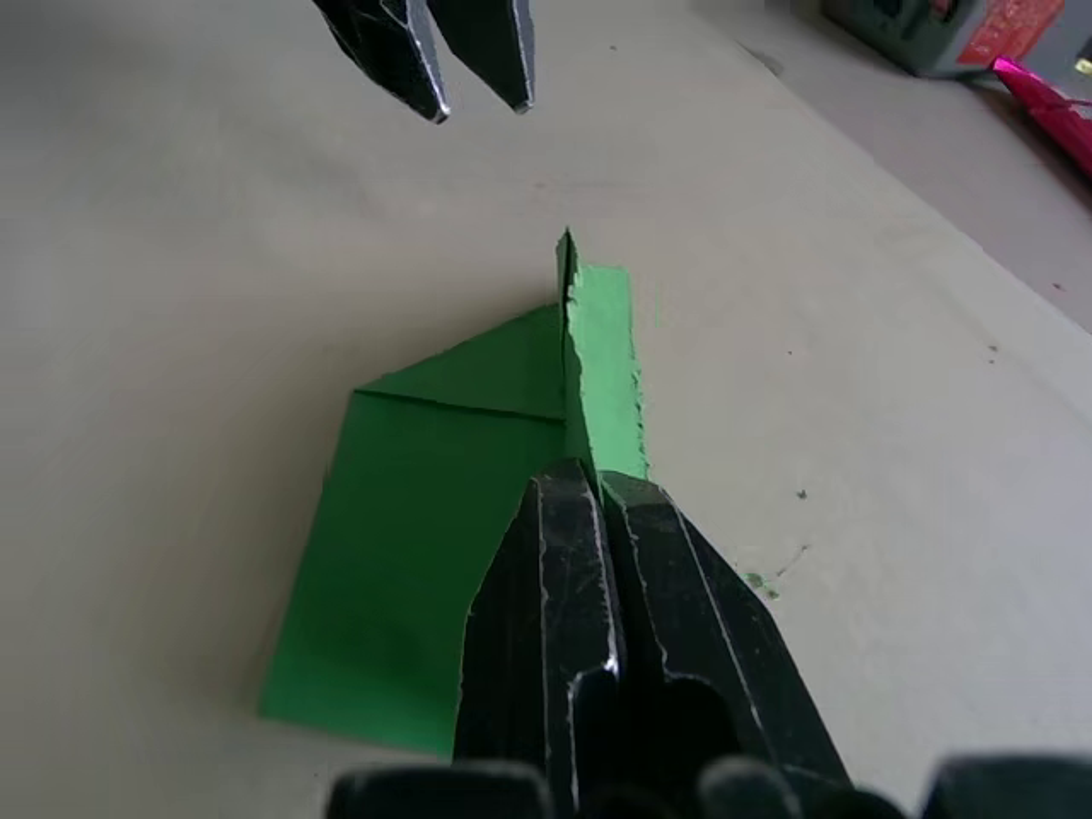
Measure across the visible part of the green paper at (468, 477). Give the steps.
Actual span ≈ 12.4 cm
Endpoints: (297, 722), (613, 270)
Apparent span = sqrt((613 - 297)^2 + (722 - 270)^2) = 552 px
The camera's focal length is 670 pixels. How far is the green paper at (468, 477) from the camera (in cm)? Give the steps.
Distance from the camera = focal length * actual span / apparent span = 670 * 12.4 / 552 = 15.1 cm
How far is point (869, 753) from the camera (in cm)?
12.7
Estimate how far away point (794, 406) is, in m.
0.185
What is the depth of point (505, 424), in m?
0.156
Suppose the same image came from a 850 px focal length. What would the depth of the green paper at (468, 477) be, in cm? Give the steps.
Distance from the camera = focal length * actual span / apparent span = 850 * 12.4 / 552 = 19.1 cm
